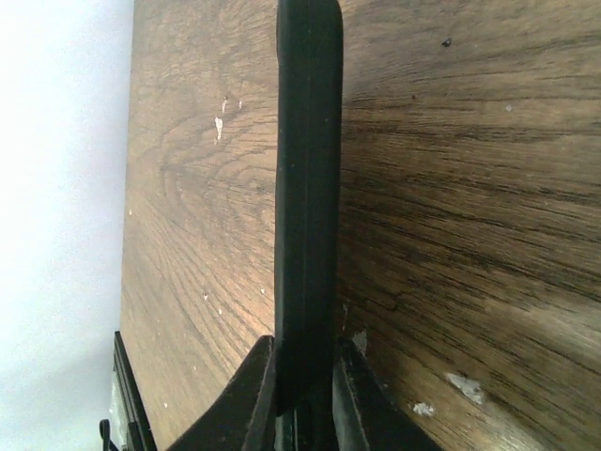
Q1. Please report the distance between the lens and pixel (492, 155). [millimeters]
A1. 87 millimeters

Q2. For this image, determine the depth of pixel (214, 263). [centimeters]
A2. 23.7 centimeters

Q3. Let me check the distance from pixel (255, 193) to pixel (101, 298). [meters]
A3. 0.547 meters

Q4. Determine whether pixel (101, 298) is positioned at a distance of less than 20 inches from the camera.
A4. no

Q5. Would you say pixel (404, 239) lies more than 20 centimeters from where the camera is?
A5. no

